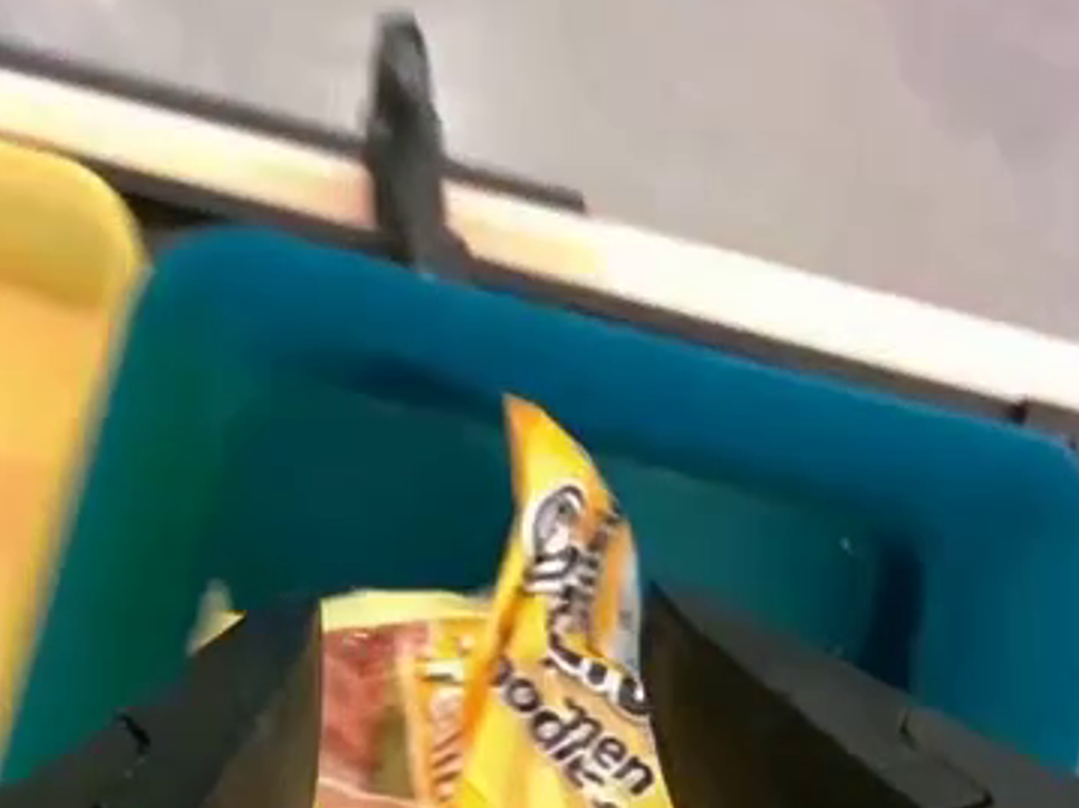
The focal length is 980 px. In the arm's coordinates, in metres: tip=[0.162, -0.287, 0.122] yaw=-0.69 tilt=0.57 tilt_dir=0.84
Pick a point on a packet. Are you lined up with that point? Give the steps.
Packet: at (551, 794)
Spot straight below the gripper: (459, 651)
Gap right in the picture ≈ 0.016 m
Gap up in the picture ≈ -0.024 m
Picture right, in the arm's axes = (cos(yaw), sin(yaw)) = (cos(-0.69), sin(-0.69)) = (0.771, -0.637)
Picture up, in the arm's axes = (-sin(yaw), cos(yaw)) = (0.637, 0.771)
Move = gap right × picture right + gap up × picture up = 0.016 × (0.771, -0.637) + (-0.024) × (0.637, 0.771) = (-0.003, -0.029) m
Target = tip + move = (0.162, -0.287) + (-0.003, -0.029) = (0.159, -0.316) m
Length of the move = √((-0.003)² + (-0.029)²) = 0.029 m
Lined up (within 0.02 m)? 0.029 ≥ 0.02, so no
